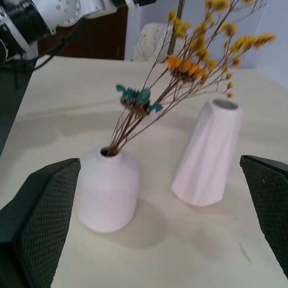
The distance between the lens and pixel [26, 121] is 0.438 m.
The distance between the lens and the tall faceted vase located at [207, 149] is 0.285 m.
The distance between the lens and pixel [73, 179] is 0.094 m.
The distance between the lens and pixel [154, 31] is 1.334 m.
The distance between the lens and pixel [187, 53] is 0.197 m.
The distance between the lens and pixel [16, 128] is 0.415 m.
